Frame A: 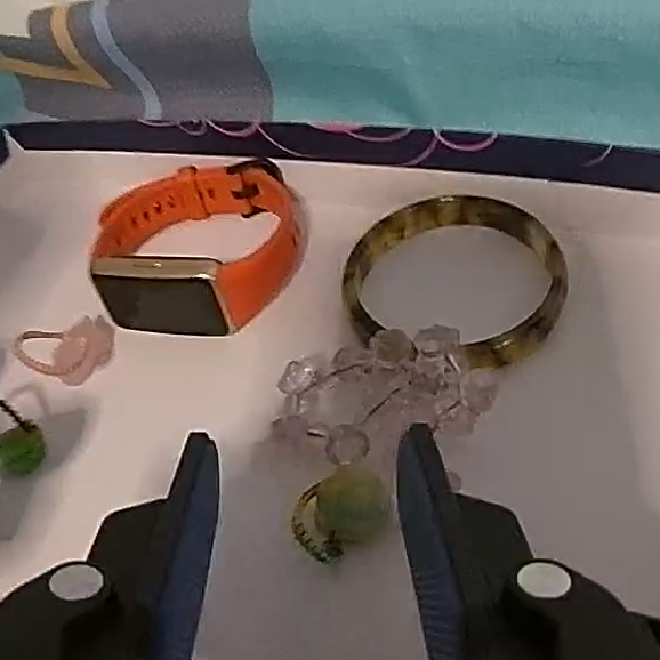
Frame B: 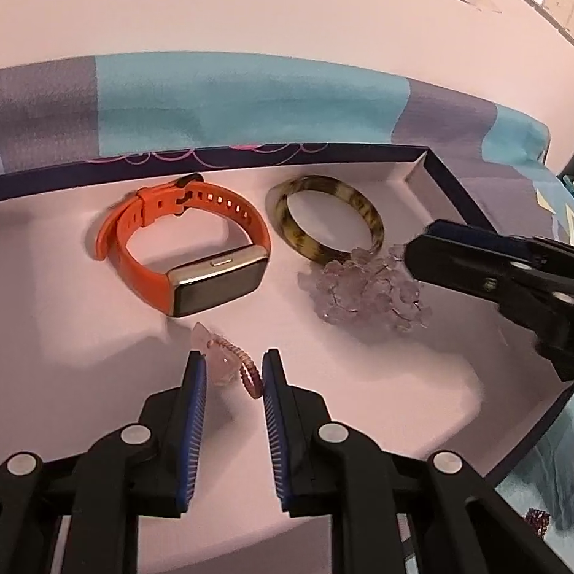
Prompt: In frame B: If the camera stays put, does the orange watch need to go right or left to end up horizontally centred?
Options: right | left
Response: right

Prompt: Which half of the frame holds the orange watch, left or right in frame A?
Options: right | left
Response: left

